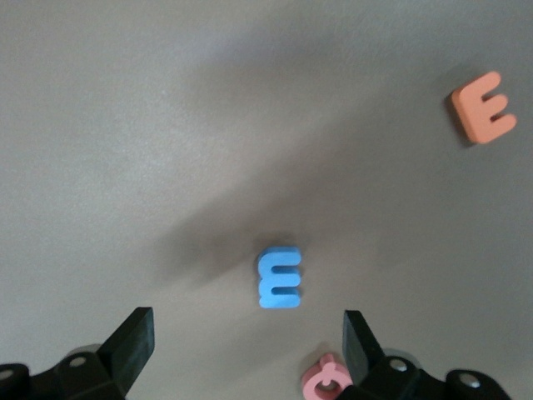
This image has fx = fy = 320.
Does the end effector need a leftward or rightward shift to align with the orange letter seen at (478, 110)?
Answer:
right
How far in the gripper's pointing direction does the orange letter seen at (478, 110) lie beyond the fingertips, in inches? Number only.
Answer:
0.2
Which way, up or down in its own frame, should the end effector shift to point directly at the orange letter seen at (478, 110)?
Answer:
up
